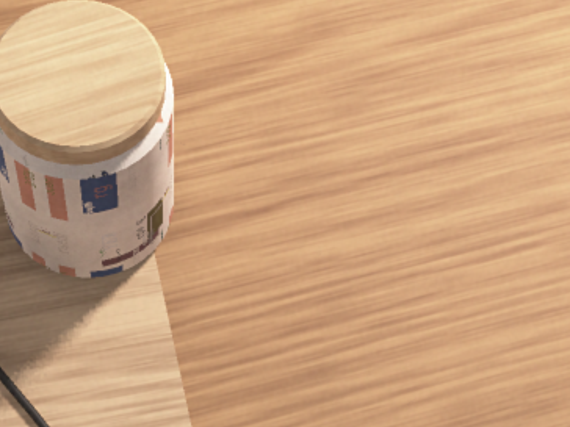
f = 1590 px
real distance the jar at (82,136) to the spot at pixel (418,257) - 21 centimetres.
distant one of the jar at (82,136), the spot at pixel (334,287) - The spot at pixel (334,287).
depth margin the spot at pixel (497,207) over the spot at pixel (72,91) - 14 centimetres.
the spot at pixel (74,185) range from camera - 69 centimetres.
